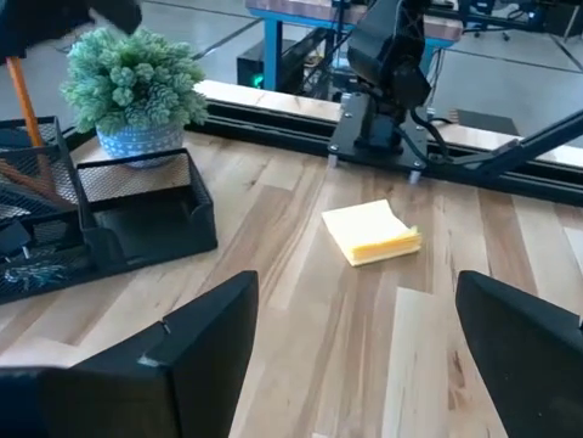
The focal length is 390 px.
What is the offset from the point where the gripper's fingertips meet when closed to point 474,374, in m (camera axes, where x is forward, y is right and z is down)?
(0.181, 0.120, 0.100)

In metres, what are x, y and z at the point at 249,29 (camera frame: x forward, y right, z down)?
(4.085, -0.416, -1.932)

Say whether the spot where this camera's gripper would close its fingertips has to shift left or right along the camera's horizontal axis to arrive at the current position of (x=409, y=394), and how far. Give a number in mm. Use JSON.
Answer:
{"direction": "right", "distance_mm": 65}

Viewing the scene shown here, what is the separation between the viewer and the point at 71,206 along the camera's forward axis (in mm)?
370

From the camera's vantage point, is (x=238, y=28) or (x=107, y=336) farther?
(x=238, y=28)

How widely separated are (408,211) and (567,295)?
0.595 feet

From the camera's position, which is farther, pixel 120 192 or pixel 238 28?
pixel 238 28

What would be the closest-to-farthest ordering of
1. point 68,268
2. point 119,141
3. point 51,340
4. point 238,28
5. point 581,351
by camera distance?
point 581,351
point 51,340
point 68,268
point 119,141
point 238,28

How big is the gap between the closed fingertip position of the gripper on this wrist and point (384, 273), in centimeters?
27.4

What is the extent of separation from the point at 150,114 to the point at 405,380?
13.96 inches

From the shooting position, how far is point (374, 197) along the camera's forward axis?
46.8 centimetres

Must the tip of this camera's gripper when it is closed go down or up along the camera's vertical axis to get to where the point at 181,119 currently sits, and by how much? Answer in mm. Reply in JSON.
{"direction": "up", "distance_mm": 129}

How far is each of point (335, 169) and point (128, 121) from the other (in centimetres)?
24.6

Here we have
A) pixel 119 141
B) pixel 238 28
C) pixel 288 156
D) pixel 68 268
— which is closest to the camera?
pixel 68 268

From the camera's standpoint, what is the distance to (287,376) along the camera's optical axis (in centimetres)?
28.7

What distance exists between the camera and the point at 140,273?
36.3cm

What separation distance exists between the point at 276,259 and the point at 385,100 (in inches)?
9.51

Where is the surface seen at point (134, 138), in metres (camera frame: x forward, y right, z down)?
(0.437, -0.166, -0.086)

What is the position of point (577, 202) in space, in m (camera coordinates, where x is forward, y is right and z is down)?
(0.467, 0.367, -0.021)

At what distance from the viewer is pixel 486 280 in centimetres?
9.3

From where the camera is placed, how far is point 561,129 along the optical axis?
424 millimetres

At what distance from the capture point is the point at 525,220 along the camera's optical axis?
17.37 inches

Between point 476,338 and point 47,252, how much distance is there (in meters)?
0.359

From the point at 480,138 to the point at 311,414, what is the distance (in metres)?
0.507

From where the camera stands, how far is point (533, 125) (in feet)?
8.382

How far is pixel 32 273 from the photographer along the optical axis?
337mm

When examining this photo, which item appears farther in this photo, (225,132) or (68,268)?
(225,132)
